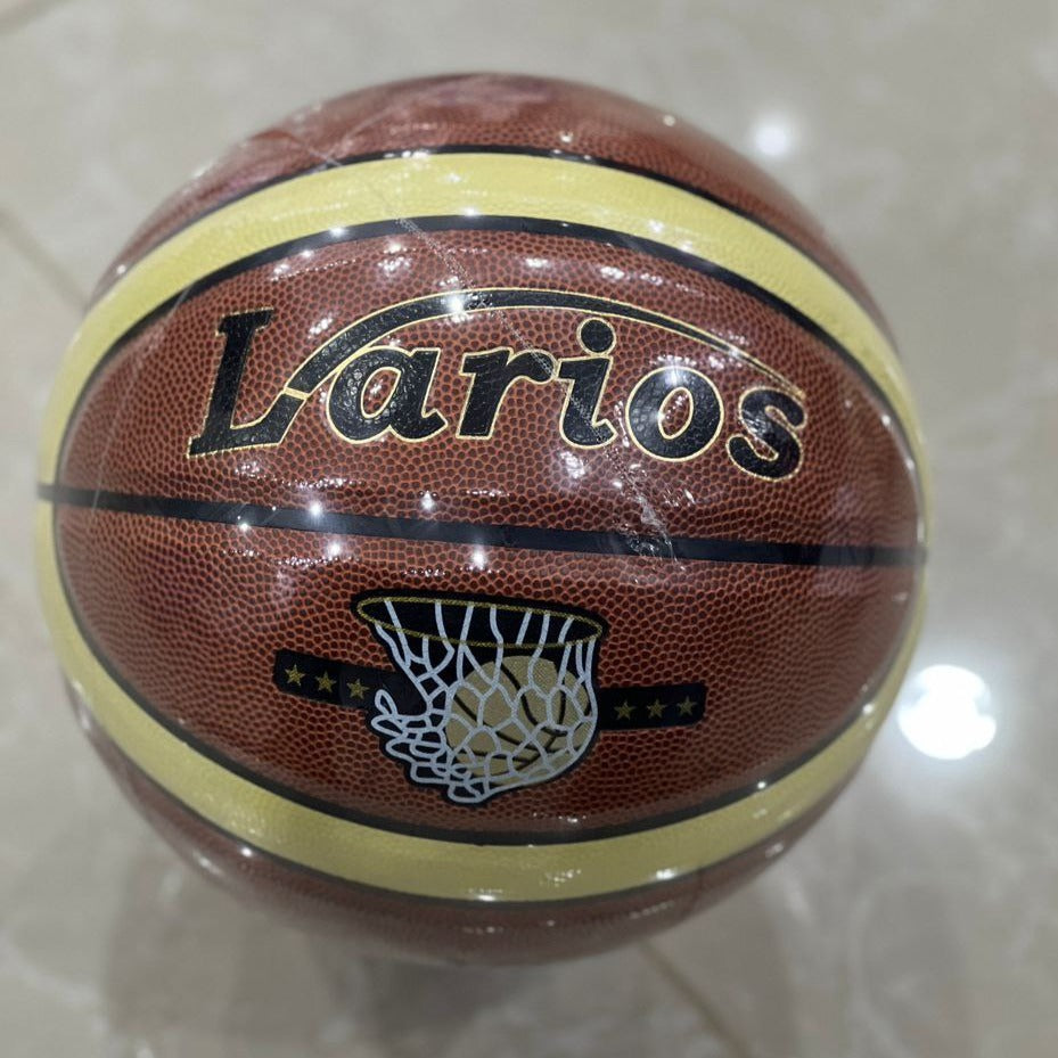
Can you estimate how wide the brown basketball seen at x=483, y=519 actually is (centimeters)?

About 23.8 centimeters.

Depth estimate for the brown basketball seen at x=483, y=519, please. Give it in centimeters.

About 45.2 centimeters.

